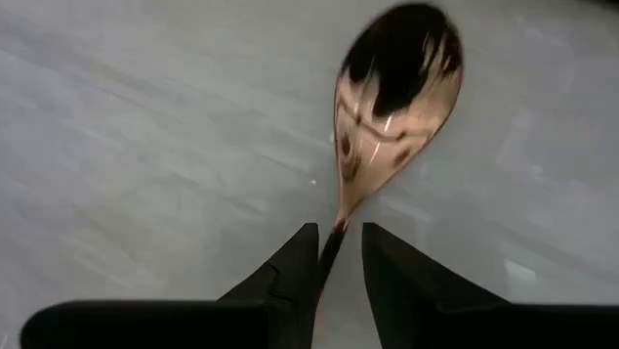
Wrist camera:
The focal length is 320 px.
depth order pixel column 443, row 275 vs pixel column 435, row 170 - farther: pixel column 435, row 170
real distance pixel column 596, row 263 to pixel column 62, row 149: 20.0 cm
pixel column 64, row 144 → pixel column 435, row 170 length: 14.2 cm
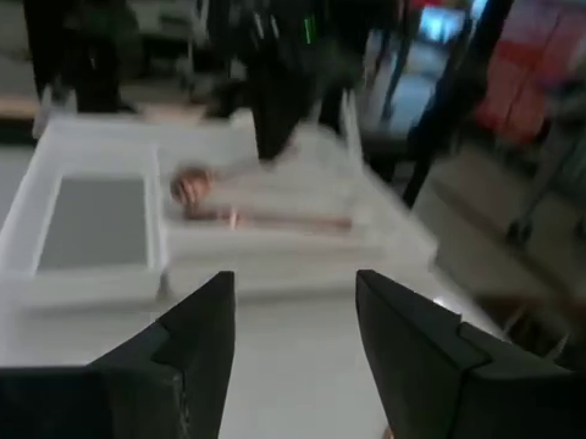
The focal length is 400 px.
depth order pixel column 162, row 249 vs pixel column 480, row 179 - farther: pixel column 480, row 179
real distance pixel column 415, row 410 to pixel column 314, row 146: 53.9 cm
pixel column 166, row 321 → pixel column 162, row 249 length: 26.2 cm
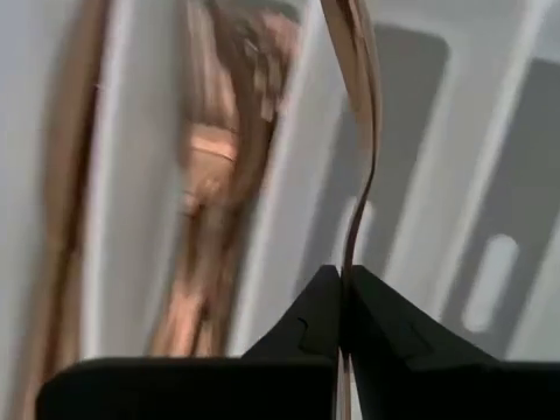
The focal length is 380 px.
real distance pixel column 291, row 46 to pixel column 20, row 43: 10.4 cm
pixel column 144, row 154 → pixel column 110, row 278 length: 5.3 cm
